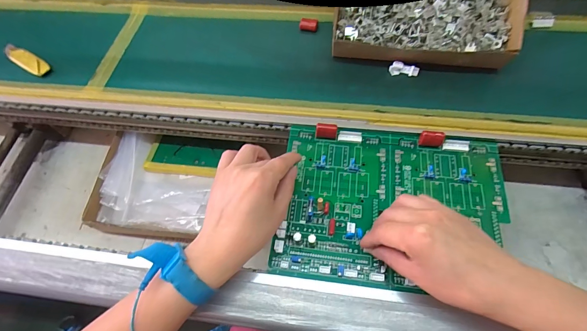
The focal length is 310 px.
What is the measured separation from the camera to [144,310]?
242mm

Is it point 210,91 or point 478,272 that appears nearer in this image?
point 478,272

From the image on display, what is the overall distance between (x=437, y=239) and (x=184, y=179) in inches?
13.43

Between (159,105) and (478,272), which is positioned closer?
(478,272)

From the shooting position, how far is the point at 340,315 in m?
0.276

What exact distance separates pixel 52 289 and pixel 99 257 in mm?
45

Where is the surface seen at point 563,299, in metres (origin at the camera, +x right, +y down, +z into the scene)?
(0.181, 0.090, 0.208)

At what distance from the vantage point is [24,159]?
46.4 cm

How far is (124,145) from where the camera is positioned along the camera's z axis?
17.74 inches

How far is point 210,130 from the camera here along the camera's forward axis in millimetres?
410

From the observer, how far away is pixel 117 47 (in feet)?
1.442

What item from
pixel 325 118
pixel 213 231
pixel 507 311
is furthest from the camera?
pixel 325 118

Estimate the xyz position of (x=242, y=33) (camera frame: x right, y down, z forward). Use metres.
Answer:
(-0.074, -0.193, 0.452)

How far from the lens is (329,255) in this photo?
313mm

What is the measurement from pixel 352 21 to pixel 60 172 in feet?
1.604

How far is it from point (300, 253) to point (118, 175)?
0.288 metres

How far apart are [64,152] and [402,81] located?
52.4cm

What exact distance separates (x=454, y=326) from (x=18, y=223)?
56.7 centimetres

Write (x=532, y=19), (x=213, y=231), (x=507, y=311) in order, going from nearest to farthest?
(x=507, y=311)
(x=213, y=231)
(x=532, y=19)

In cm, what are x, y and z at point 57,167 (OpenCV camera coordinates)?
(-37.2, 0.4, 48.9)

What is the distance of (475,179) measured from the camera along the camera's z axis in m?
0.340

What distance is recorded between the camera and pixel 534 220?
41.1 cm

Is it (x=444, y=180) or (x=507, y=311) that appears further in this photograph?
(x=444, y=180)
